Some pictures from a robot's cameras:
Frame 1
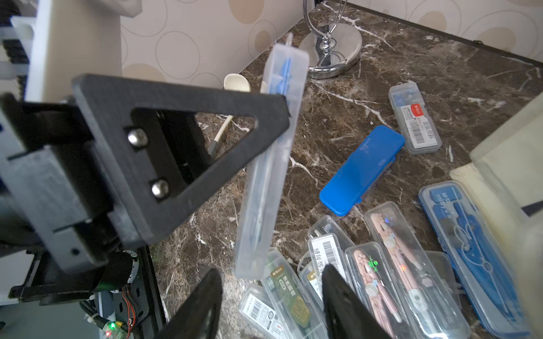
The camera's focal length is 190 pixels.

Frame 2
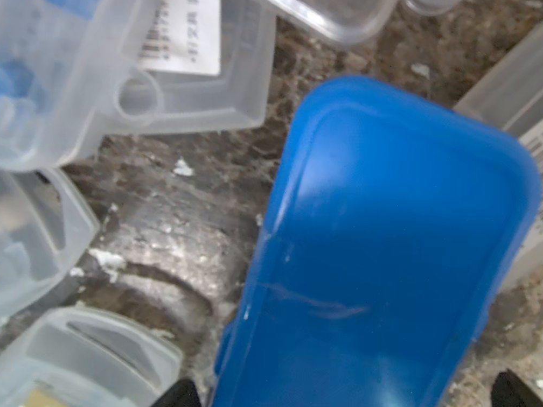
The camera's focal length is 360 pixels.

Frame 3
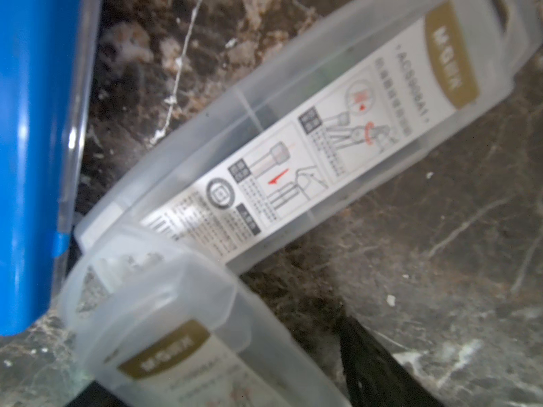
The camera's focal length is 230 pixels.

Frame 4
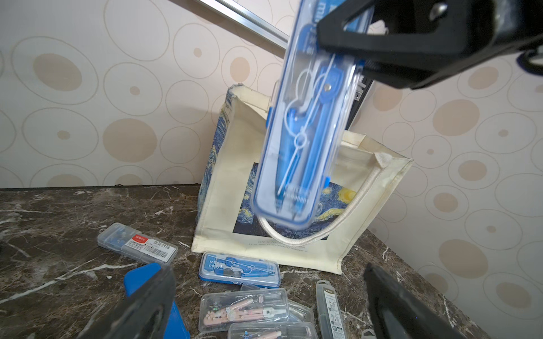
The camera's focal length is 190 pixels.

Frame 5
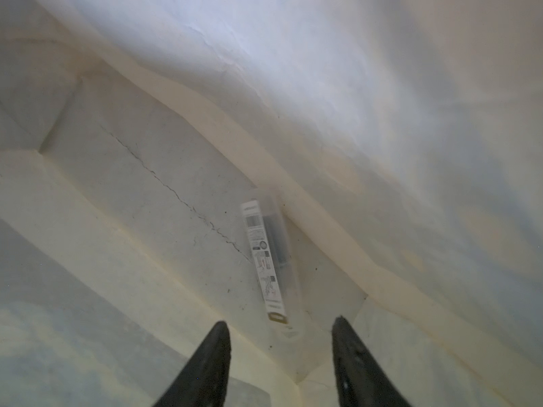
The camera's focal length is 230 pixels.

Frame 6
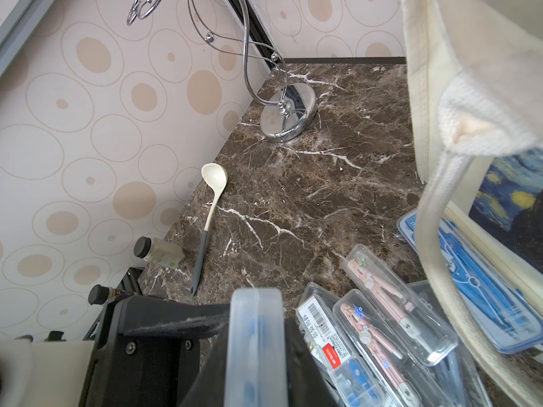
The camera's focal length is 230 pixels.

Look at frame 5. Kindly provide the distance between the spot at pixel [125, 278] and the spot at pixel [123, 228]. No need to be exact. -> About 5 centimetres, straight-line.
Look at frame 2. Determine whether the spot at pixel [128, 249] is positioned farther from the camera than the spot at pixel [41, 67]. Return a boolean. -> true
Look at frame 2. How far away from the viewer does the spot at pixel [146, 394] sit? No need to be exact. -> I'd estimate 11 centimetres.
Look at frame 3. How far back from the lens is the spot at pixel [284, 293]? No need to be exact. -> Maybe 9 centimetres.
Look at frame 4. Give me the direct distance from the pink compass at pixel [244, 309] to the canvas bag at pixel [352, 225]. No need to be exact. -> Close to 28 centimetres.
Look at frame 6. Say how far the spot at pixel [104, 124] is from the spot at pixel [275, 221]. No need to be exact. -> Around 43 centimetres, point to point.
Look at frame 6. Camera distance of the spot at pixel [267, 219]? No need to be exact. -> About 46 centimetres.
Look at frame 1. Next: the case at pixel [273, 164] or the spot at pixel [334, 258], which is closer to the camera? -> The case at pixel [273, 164] is in front.
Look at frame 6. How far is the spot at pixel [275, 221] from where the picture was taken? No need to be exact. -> Approximately 45 centimetres.
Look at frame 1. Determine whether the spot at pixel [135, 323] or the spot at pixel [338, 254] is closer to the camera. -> The spot at pixel [338, 254], by the look of it.
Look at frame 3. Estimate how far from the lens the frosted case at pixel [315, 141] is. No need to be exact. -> Looks like 6 centimetres.
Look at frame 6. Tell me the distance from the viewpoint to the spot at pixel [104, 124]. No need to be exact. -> 49 centimetres from the camera.
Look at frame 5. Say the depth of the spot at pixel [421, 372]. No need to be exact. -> Roughly 15 centimetres.
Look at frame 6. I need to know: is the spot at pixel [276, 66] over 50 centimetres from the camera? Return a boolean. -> true
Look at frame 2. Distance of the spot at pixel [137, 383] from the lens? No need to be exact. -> It's 10 centimetres away.
